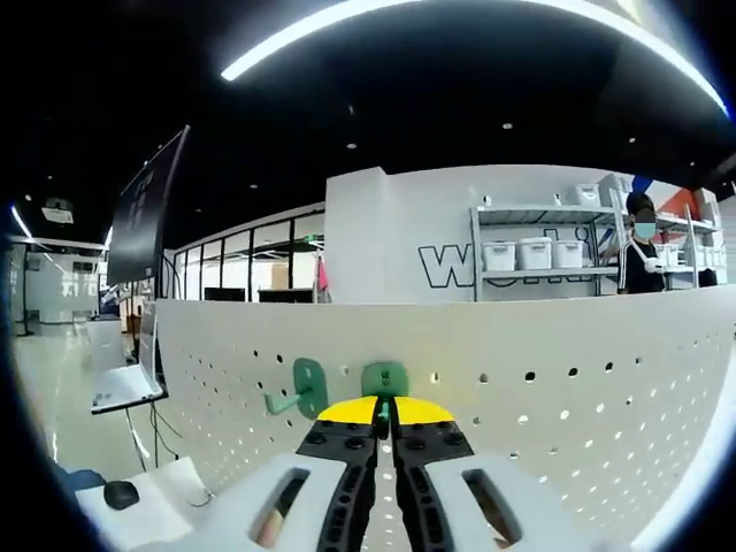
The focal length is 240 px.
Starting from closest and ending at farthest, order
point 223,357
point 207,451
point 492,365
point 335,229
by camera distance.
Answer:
point 492,365 < point 223,357 < point 207,451 < point 335,229

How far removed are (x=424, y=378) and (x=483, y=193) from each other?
8.859 ft

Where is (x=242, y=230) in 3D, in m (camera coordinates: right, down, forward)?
(-2.658, -0.996, 4.020)

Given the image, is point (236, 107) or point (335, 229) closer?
point (236, 107)

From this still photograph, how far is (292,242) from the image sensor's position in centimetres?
367.8

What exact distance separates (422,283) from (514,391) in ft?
8.152

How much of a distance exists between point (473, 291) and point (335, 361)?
247.4 cm

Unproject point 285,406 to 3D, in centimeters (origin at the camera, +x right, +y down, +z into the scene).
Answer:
(-5.4, 7.0, 11.8)

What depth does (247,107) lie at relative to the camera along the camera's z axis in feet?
5.243

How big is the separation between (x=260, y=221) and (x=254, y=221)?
16.4cm

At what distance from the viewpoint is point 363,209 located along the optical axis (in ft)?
8.835

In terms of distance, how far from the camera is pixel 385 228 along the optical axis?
8.673ft

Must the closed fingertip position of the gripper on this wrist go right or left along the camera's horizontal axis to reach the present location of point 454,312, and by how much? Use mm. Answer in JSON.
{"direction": "right", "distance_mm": 24}

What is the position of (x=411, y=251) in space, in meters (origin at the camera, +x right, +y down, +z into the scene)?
(0.320, -0.341, 2.610)

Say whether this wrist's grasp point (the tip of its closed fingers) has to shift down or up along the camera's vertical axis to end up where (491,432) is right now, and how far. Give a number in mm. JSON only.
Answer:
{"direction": "down", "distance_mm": 27}

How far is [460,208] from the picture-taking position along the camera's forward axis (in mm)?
2459

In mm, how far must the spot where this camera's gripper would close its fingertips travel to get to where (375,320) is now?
38

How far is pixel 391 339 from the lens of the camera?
0.125 metres

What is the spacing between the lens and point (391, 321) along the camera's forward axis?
0.411 feet

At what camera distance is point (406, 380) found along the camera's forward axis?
12.0cm

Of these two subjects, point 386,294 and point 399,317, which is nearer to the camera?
point 399,317

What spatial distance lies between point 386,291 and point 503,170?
6.319 feet

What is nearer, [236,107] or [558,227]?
[236,107]

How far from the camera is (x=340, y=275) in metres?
2.714

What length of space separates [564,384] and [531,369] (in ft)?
0.078

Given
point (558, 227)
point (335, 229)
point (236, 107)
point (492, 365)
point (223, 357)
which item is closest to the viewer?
point (492, 365)

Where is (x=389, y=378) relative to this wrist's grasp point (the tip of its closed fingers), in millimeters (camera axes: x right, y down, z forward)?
(-7, -6, -8)
